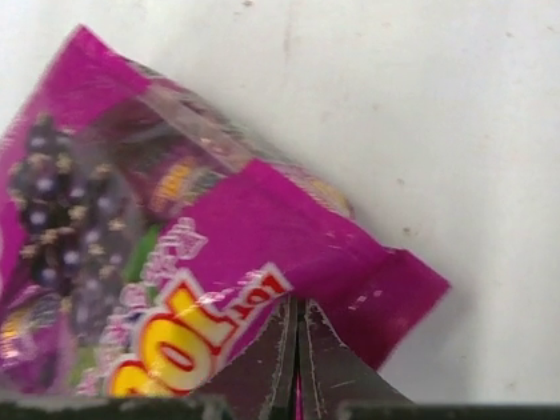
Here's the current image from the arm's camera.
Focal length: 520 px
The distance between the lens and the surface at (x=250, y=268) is 13.5 centimeters.
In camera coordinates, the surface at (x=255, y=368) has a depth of 9.1 centimeters.
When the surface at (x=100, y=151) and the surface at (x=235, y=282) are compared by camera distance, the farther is the surface at (x=100, y=151).
